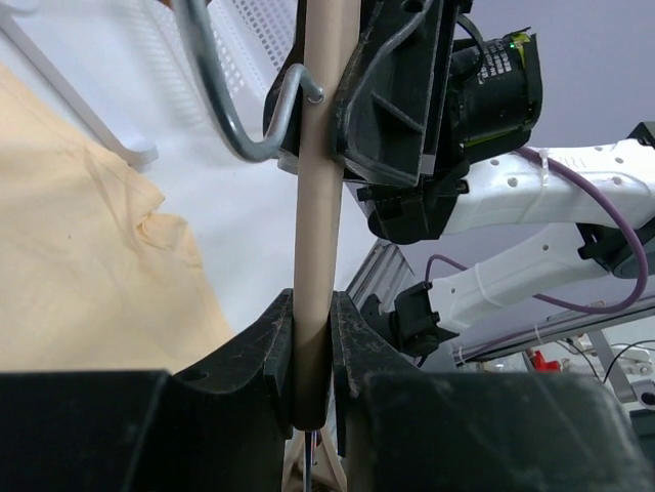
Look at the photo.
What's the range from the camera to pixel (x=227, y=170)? 52.5cm.
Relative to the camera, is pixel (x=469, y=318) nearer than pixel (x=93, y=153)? No.
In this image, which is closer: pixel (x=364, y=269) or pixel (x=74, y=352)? Pixel (x=74, y=352).
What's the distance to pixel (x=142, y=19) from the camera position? 50.7cm.
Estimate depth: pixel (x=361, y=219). 79.1cm.
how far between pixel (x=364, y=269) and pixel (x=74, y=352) 49.5cm.
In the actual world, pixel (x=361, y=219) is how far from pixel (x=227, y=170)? 33.4cm.
